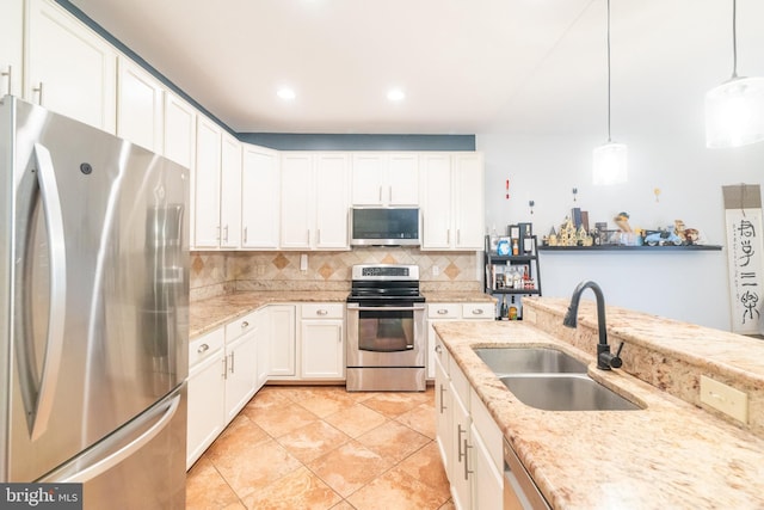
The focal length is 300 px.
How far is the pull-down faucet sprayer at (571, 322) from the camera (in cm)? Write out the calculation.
Opposite edges: (576, 286), (611, 370)
Physical size ≈ 35.6 cm
Size in the image = √((611 - 576)² + (370 - 286)²) = 91 px
Distance = focal length · physical size / size in the image = 300 · 35.6 / 91 = 117.4 cm
